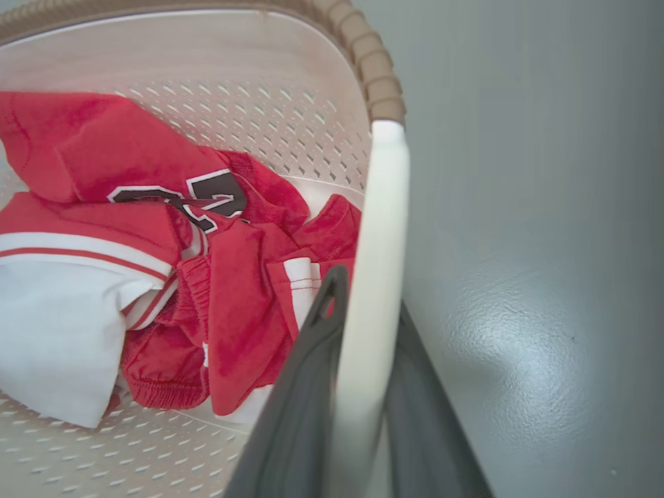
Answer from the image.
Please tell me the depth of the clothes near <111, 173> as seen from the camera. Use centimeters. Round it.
approx. 19cm

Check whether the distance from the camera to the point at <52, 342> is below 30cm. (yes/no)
yes

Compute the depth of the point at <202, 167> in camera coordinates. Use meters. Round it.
approx. 0.22m

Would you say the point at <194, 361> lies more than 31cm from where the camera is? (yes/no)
no

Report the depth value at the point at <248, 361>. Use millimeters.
approx. 192mm

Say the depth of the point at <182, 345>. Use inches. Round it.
approx. 8in

